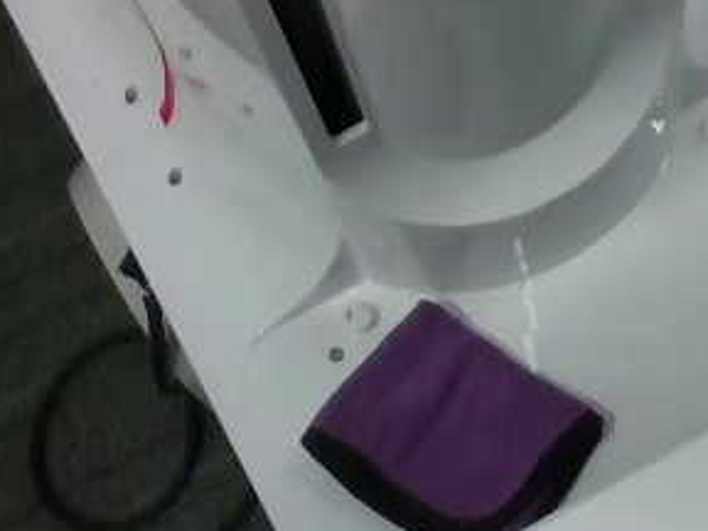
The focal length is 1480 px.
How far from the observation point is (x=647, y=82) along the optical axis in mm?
708

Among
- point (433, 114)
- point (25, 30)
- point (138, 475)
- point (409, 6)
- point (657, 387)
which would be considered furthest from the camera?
point (138, 475)

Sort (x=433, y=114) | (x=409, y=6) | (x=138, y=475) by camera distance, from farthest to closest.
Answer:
(x=138, y=475) > (x=433, y=114) > (x=409, y=6)

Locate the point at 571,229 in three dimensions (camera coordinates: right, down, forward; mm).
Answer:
(113, -19, 768)

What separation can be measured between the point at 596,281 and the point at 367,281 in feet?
0.407

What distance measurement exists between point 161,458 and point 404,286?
0.329 metres

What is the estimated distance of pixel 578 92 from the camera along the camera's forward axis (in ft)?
2.282

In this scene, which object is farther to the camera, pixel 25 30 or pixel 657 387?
pixel 25 30

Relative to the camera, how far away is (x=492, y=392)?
0.758m

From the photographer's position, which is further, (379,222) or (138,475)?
(138,475)

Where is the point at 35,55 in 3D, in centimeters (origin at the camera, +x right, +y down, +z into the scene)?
(-18.4, -12.2, 90.9)

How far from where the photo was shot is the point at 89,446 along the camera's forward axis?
106.8 cm

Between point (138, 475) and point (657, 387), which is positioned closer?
point (657, 387)

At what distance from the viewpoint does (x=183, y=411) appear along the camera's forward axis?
106.5cm

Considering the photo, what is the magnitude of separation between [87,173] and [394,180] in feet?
1.028

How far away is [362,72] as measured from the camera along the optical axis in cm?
62.1

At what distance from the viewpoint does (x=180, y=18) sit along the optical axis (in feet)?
2.147

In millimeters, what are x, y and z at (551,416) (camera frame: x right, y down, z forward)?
(101, 77, 753)

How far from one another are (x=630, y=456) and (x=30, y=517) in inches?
18.76

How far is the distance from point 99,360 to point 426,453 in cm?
40.6

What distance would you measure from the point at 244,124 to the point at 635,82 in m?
0.193

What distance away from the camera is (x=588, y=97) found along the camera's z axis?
2.300 ft

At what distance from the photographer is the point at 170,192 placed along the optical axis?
845 millimetres
